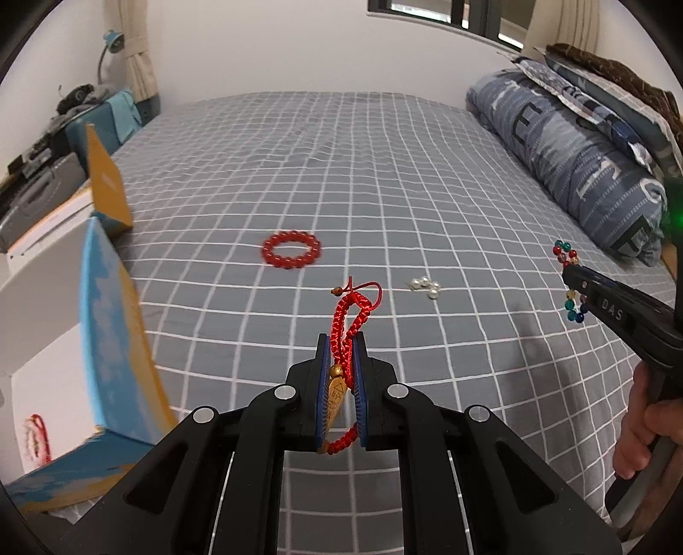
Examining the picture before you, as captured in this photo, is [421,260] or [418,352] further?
[421,260]

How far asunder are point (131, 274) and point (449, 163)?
707mm

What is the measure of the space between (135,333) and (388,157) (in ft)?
1.97

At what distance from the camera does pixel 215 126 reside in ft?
2.30

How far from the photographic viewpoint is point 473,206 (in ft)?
1.45

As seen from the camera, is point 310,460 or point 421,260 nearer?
point 310,460

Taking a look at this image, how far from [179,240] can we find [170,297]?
0.11 m

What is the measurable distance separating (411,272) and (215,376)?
0.24m

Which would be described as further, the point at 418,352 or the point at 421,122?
the point at 421,122

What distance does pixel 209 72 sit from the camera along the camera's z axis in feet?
2.49

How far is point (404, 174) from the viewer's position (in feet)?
1.69

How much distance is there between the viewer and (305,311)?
0.26m

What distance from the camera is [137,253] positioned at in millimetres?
310

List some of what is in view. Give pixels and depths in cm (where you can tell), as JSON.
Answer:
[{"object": "bed", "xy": [384, 179], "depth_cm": 48.8}, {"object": "red braided cord bracelet", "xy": [347, 316]}, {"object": "red bead bracelet", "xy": [291, 255]}]

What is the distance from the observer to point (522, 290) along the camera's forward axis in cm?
29.4

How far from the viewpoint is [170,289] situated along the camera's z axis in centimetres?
26.8

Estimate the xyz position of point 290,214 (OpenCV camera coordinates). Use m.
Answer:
(-0.074, -0.100, 0.385)

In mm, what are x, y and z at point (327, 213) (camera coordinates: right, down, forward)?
(-18, -101, 390)
